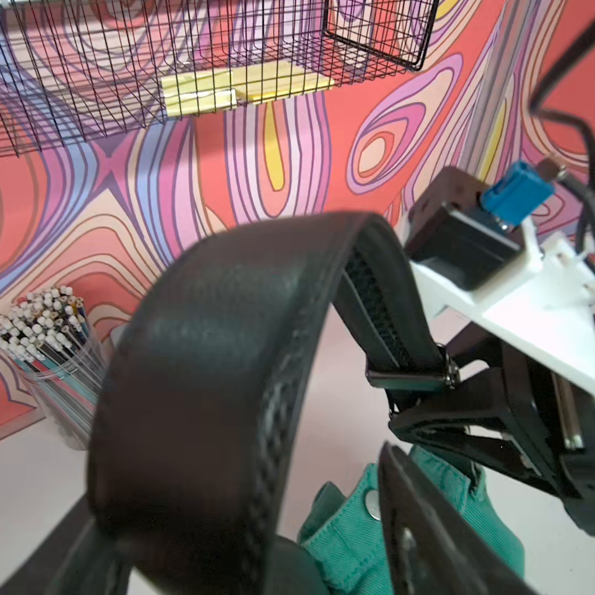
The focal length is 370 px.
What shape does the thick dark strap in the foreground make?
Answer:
A curved arch or loop
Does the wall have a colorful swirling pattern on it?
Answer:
Yes, the wall is covered in a colorful swirling pattern.
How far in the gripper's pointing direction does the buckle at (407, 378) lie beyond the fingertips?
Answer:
It's 2.9 in.
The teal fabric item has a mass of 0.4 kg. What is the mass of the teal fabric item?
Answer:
The teal fabric item has a mass of 0.4 kg.
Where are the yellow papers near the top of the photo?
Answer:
In the black wire basket
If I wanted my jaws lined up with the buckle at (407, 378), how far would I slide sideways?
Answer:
Maybe 2.9 in right.
